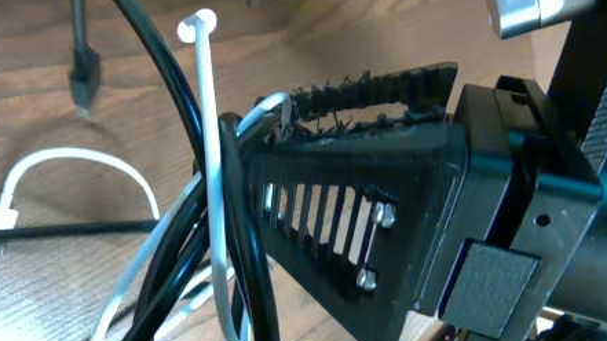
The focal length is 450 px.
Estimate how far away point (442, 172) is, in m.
0.097
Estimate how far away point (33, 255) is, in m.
0.264
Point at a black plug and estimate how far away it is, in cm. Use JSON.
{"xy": [84, 76], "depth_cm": 27.7}
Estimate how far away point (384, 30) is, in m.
0.462
